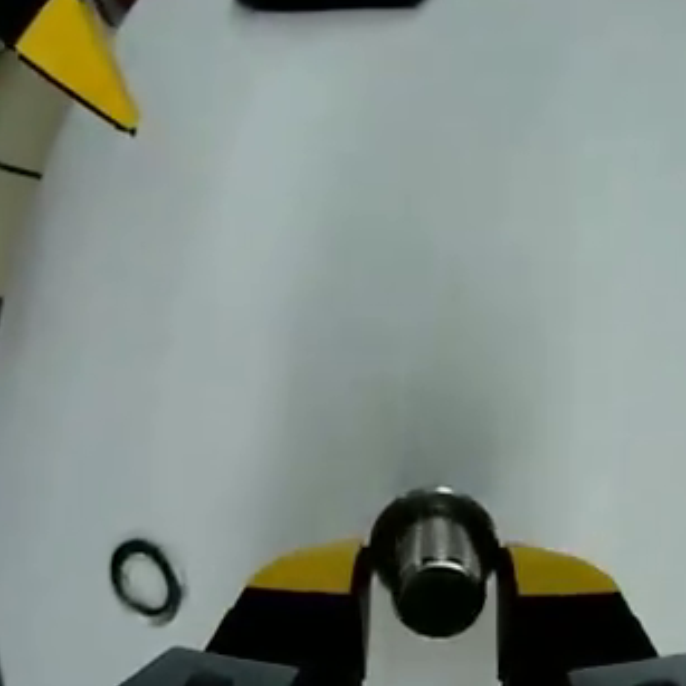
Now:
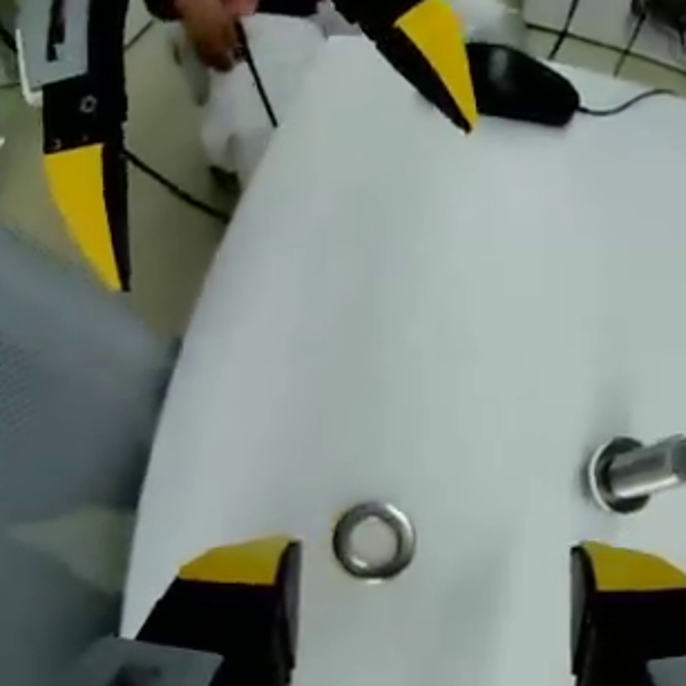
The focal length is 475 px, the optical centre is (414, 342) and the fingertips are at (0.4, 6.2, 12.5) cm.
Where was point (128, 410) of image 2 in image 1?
out of view
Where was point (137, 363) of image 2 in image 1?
out of view
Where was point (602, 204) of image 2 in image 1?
[457, 96]
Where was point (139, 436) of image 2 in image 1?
out of view
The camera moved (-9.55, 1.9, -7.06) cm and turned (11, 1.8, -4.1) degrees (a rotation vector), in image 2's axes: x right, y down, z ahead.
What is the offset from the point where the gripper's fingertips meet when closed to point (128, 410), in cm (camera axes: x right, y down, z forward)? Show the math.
Match in image 1: out of view, so can't triangulate
Depth by eye: about 20.9 cm
Right of the camera: about -14.6 cm
Down from the camera: about 3.4 cm
Offset = (right, down, depth) - fingertips = (-14.6, 3.4, 20.9) - (0.4, 6.2, 12.5) = (-15.0, -2.8, 8.4) cm
Between the fingers? no
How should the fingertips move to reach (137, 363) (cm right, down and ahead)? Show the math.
Match in image 1: out of view, so can't triangulate
Depth by eye: about 21.3 cm
Right of the camera: about -14.2 cm
Down from the camera: about 1.0 cm
Offset = (right, down, depth) - fingertips = (-14.2, 1.0, 21.3) - (0.4, 6.2, 12.5) = (-14.6, -5.2, 8.8) cm
Between the fingers? no
